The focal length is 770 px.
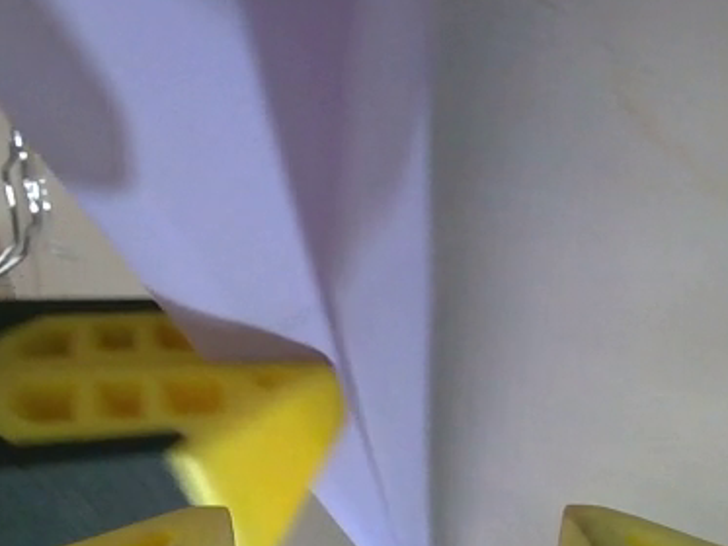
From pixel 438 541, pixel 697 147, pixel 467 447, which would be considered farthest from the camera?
pixel 438 541

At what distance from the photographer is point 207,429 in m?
0.12

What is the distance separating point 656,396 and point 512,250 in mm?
35

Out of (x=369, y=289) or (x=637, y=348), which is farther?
(x=369, y=289)

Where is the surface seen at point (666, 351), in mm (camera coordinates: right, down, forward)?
(46, 12, 116)

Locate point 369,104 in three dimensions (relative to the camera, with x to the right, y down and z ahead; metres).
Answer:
(0.001, -0.029, 0.132)

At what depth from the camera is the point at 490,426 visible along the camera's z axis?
0.514 feet

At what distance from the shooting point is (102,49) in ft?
0.36

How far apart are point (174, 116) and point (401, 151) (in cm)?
4.2

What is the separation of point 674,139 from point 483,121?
0.04m

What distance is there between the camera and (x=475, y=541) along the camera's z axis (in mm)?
173

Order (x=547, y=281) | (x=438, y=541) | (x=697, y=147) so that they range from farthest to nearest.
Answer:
(x=438, y=541) > (x=547, y=281) > (x=697, y=147)

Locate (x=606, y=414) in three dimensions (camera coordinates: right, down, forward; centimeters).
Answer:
(4.1, 2.4, 12.9)

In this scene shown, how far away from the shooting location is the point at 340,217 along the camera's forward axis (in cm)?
13.3

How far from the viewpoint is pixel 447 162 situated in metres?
0.14

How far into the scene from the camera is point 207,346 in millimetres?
139

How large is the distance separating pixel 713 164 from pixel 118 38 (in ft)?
0.28

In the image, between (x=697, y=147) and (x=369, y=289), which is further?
(x=369, y=289)

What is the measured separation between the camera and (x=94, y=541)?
8.1 cm

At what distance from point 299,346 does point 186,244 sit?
29 mm

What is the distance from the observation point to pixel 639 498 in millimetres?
128
